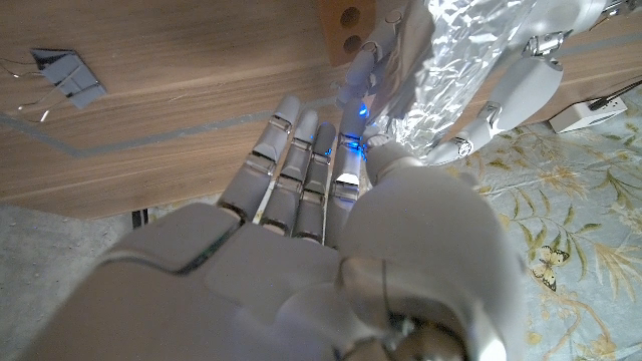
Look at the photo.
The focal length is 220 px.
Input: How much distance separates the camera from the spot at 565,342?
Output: Around 41.6 cm.
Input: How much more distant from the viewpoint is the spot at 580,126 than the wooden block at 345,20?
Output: Around 38.8 cm.
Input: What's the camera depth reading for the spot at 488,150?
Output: Around 59.3 cm.
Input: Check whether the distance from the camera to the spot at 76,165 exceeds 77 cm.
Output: No.
